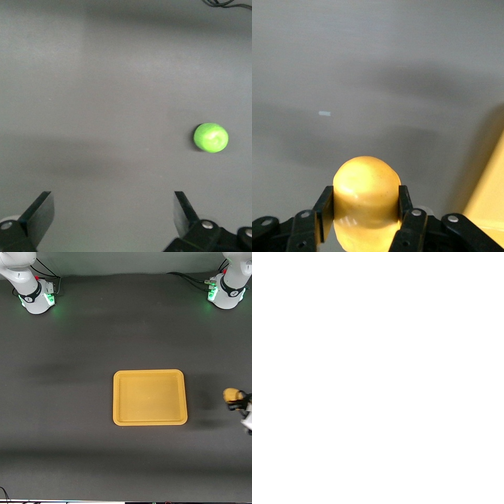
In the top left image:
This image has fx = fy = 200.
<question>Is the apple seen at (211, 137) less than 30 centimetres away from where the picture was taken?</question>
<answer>no</answer>
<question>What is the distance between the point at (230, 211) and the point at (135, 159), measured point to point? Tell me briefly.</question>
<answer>Roughly 31.2 centimetres in a straight line.</answer>
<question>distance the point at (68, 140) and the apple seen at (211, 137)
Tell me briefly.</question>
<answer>Roughly 36.4 centimetres in a straight line.</answer>
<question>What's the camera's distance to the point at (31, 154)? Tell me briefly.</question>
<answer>Somewhere near 55.7 centimetres.</answer>
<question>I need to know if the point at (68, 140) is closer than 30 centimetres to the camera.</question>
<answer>no</answer>
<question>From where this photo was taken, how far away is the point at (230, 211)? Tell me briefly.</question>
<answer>57.7 centimetres, roughly.</answer>
